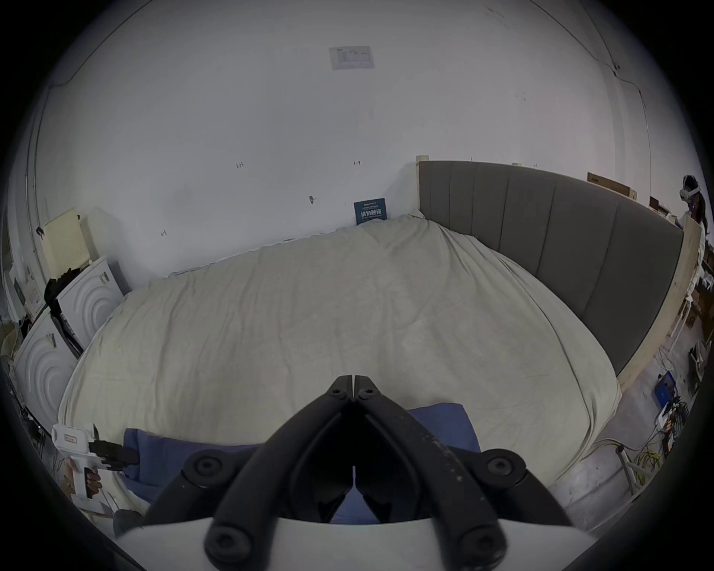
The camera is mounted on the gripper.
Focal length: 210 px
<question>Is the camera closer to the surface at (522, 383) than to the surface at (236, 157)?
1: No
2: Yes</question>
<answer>2</answer>
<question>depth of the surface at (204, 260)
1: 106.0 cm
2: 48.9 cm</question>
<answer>1</answer>
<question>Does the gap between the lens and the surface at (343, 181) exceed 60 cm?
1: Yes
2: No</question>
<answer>1</answer>
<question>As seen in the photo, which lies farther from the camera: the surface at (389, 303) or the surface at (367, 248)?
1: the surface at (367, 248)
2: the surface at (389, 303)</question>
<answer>1</answer>
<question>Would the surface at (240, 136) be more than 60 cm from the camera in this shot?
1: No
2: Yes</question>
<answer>2</answer>
